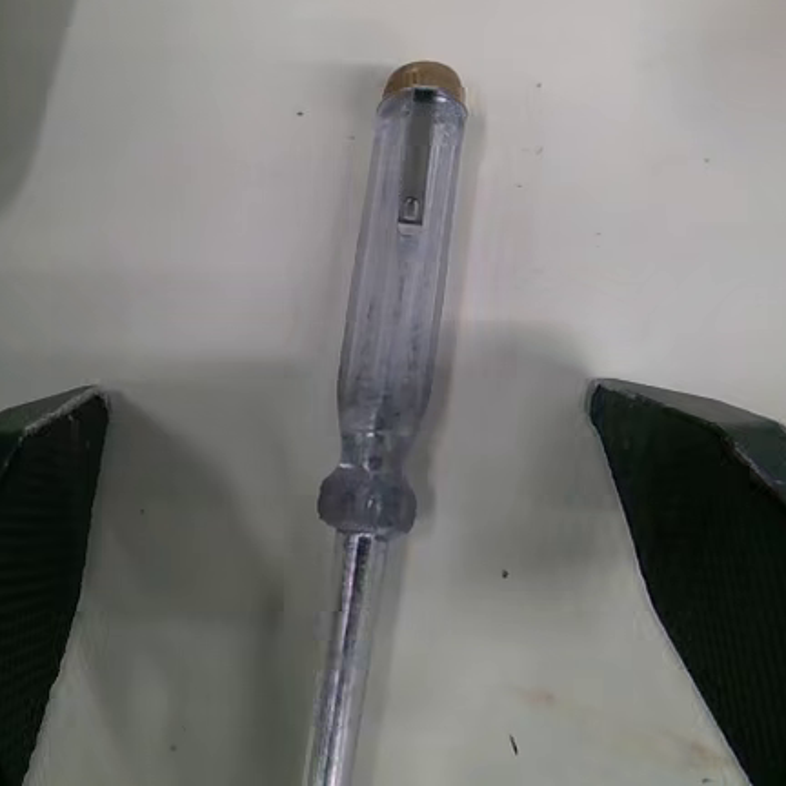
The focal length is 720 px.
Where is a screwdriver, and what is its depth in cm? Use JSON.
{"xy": [366, 503], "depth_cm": 9.0}
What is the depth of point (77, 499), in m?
0.082
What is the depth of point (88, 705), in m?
0.093
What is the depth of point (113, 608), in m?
0.096
